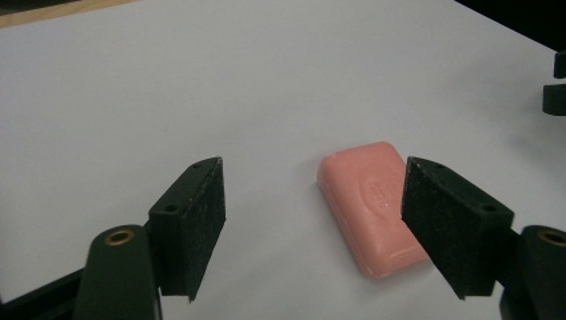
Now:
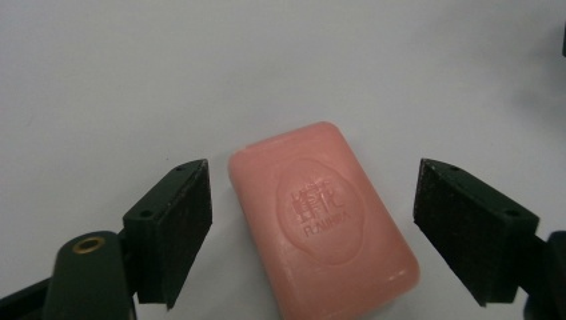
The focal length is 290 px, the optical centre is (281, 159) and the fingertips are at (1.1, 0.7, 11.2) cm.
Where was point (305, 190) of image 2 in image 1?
[377, 181]
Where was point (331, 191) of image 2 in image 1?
[394, 183]
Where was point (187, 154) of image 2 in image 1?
[280, 159]
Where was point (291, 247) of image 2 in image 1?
[372, 214]
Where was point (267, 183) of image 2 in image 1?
[352, 175]
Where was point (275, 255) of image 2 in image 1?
[362, 218]
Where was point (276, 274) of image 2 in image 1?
[363, 230]
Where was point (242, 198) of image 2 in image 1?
[334, 184]
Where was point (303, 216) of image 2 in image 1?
[378, 197]
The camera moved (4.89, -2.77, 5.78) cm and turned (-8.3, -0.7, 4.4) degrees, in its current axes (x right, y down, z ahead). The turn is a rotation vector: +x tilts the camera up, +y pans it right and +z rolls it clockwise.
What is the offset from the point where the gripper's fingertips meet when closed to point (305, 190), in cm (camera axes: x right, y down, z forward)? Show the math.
Same point in image 1: (377, 181)
Lens distortion: small
Without the rotation = (377, 181) rotated by (8.3, 0.7, -4.4) degrees = (381, 131)
Parallax in x = 381 - 305 = 76 px
Pixels from centre = 381 - 281 = 100 px
Depth = (focal length * move right - pixels from centre * move ahead) / parallax = (290 * 4.89 - 100 * 5.78) / 76 = (1418.1 - 578) / 76 = 840.1 / 76 = 11.1 cm
Right of the camera = (x - centre x) * depth / focal length = (305 - 281) * 11.1 / 290 = 0.9 cm
Down from the camera = (y - centre y) * depth / focal length = (190 - 159) * 11.1 / 290 = 1.2 cm
Offset = (right, down, depth) - fingertips = (0.9, 1.2, 11.1) - (1.1, 0.7, 11.2) = (-0.2, 0.5, -0.1) cm
Between the fingers? yes
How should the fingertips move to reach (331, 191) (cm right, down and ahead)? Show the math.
Same point in image 1: (394, 183)
Lens distortion: small
Without the rotation = (394, 183) rotated by (8.3, 0.7, -4.4) degrees = (398, 132)
Parallax in x = 398 - 331 = 67 px
Pixels from centre = 398 - 281 = 117 px
Depth = (focal length * move right - pixels from centre * move ahead) / parallax = (290 * 4.89 - 117 * 5.78) / 67 = (1418.1 - 676.26) / 67 = 741.84 / 67 = 11.1 cm
Right of the camera = (x - centre x) * depth / focal length = (331 - 281) * 11.1 / 290 = 1.9 cm
Down from the camera = (y - centre y) * depth / focal length = (191 - 159) * 11.1 / 290 = 1.2 cm
Offset = (right, down, depth) - fingertips = (1.9, 1.2, 11.1) - (1.1, 0.7, 11.2) = (0.8, 0.5, -0.1) cm
Between the fingers? yes
